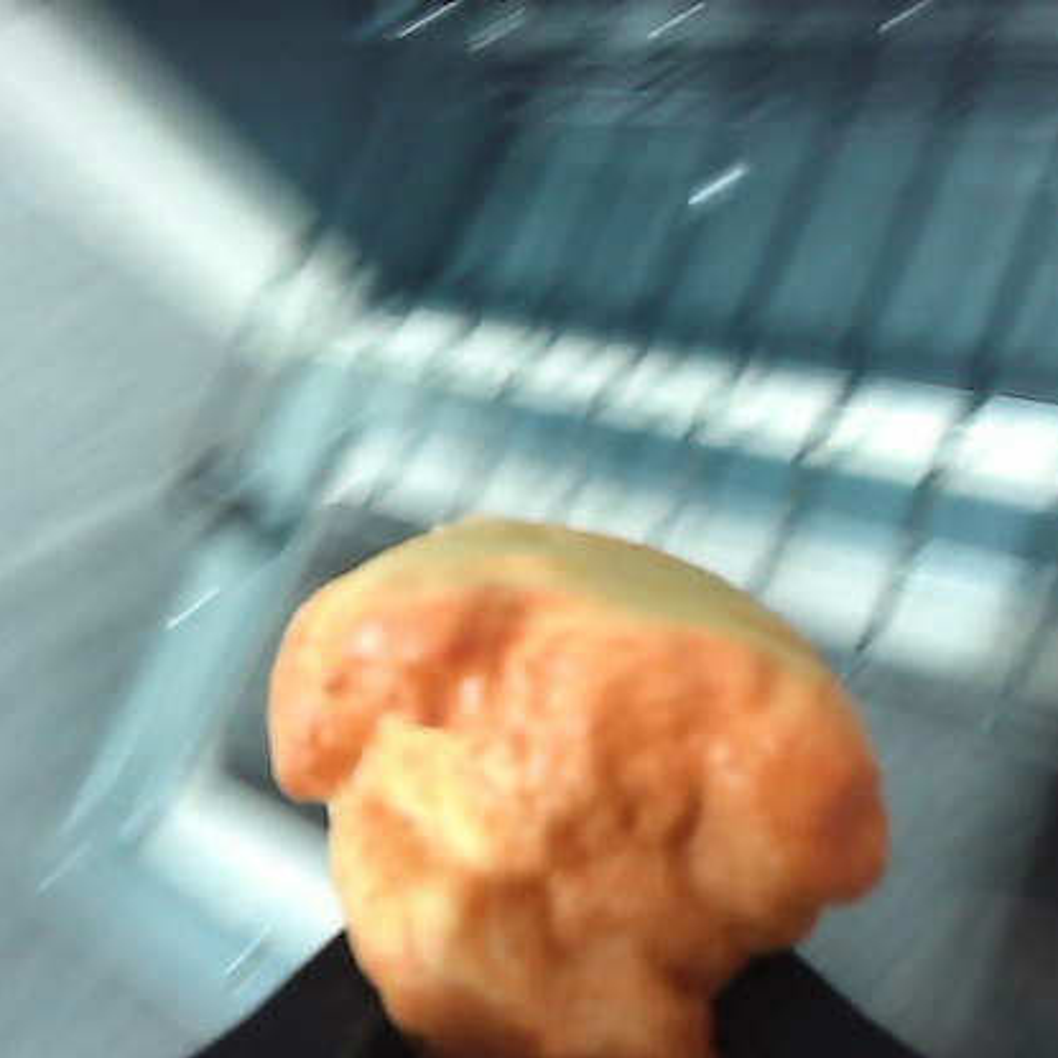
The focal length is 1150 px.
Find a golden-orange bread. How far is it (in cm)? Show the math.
Pixel: (595, 776)
Edges: (283, 638), (747, 957)
Span in pixels = √((747 − 283)² + (957 − 638)²) = 563 px
Real span ≈ 4.3 cm
Depth = focal length × real span ÷ span in pixels = 1150 × 4.3 ÷ 563 = 8.8 cm
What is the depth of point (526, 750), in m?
0.082
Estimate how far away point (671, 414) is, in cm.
29.0
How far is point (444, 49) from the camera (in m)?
0.337
